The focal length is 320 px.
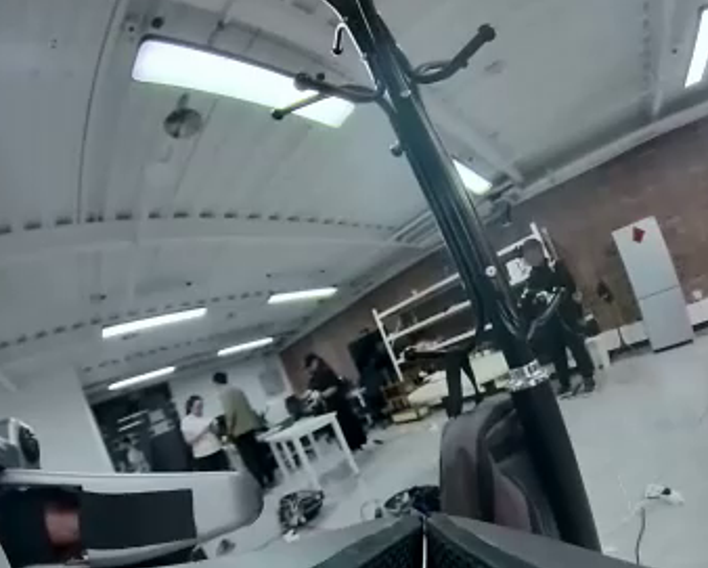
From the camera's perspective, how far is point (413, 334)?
5043mm

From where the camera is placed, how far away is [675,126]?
255.4 cm

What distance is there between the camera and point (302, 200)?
336.4cm

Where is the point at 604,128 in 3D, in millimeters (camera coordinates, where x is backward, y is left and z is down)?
(-3151, -2918, -2124)

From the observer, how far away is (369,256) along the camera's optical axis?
5083 mm

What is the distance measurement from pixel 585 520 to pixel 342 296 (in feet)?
17.572

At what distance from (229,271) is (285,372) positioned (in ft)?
7.131

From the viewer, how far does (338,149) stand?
9.219ft

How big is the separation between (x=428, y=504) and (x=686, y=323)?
326.6 centimetres

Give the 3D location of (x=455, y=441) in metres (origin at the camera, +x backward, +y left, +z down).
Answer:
(-0.257, -0.092, 0.144)

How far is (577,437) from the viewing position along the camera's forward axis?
170.4 cm

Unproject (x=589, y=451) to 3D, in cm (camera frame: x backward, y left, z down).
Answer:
(-143.2, -145.6, 99.5)

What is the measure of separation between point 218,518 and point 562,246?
4.477 metres

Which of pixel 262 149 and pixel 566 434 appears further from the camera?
pixel 262 149

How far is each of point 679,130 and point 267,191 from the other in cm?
466.1

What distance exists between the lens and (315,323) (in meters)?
5.535

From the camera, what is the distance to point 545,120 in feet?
9.680

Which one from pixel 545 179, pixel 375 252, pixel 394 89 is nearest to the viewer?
pixel 394 89

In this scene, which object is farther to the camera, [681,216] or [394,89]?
[681,216]

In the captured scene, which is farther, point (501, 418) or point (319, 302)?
point (319, 302)

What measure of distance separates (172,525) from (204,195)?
9.995ft

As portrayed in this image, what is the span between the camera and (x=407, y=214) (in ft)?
14.248

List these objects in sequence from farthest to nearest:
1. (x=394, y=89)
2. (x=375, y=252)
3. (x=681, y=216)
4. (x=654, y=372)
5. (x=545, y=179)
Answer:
(x=375, y=252), (x=545, y=179), (x=681, y=216), (x=654, y=372), (x=394, y=89)
